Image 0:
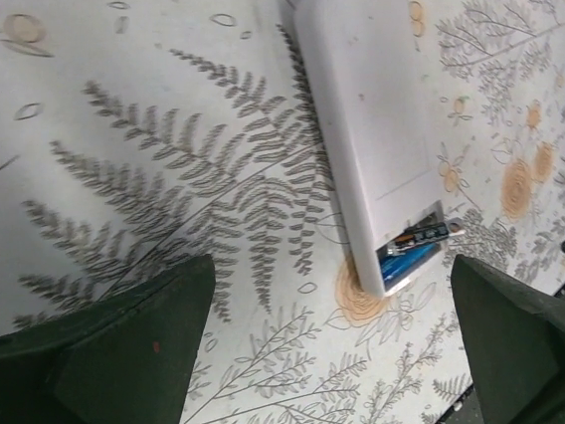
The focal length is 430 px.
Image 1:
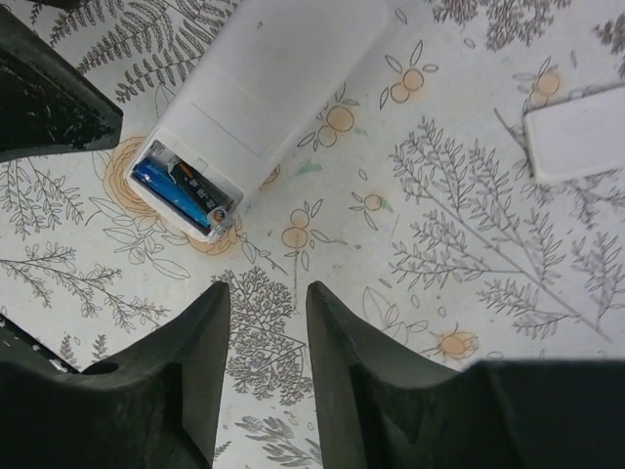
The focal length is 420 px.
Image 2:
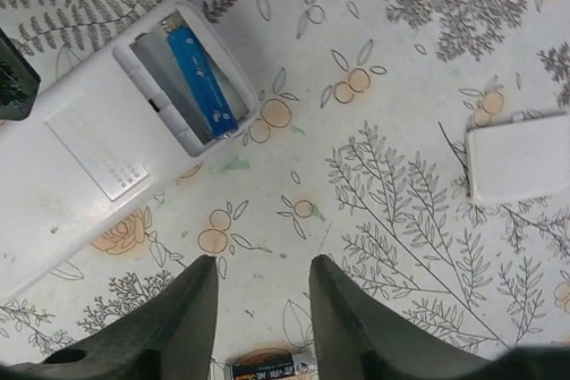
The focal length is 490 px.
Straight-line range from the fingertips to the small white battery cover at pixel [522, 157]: 14 centimetres.
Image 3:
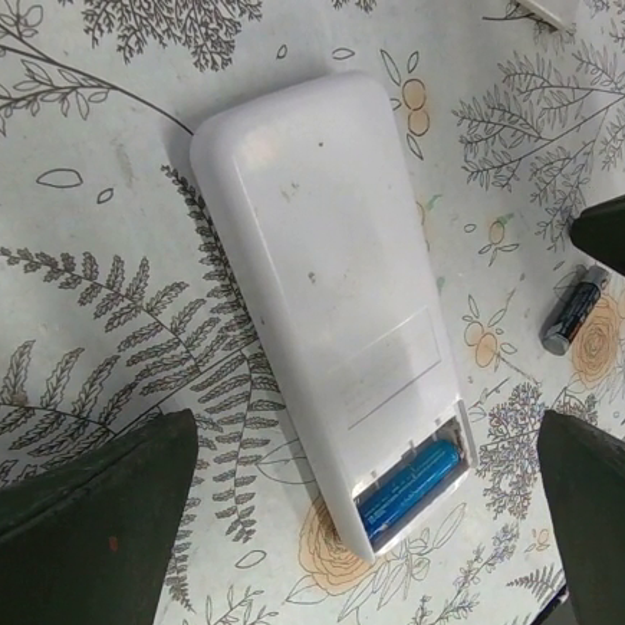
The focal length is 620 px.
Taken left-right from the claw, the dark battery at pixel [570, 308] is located 8 centimetres right.
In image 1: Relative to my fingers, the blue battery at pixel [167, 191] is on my left.
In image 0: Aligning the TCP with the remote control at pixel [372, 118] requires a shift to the right.
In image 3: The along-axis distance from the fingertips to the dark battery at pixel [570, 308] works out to 9 centimetres.
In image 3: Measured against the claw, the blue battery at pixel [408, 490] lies right.
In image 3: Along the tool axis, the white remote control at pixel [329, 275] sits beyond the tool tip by 3 centimetres.
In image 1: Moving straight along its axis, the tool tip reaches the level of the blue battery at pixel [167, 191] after 6 centimetres.
